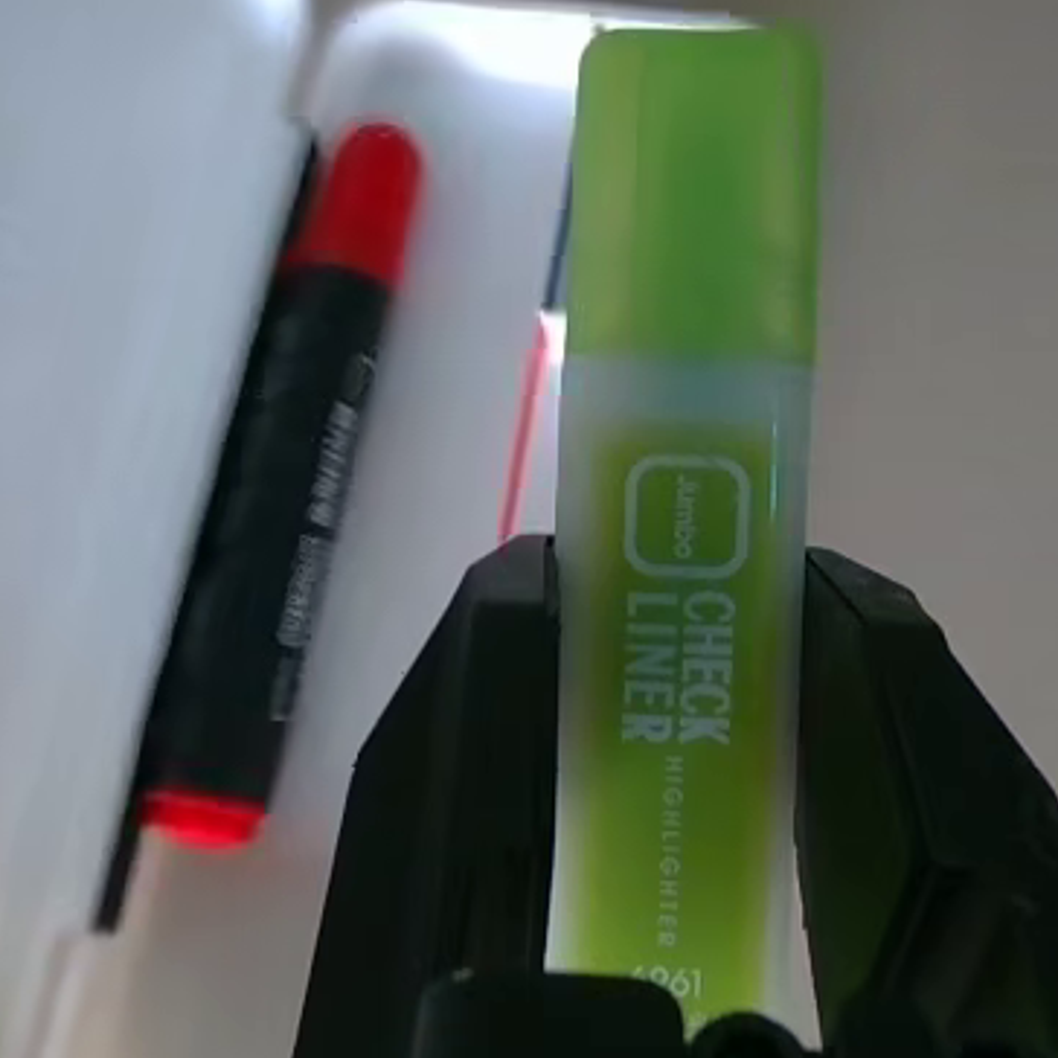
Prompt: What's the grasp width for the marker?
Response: I'd say 2.0 centimeters.

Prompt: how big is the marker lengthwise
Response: 12.5 centimeters, roughly.

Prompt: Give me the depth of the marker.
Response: 17.8 centimeters from the camera.

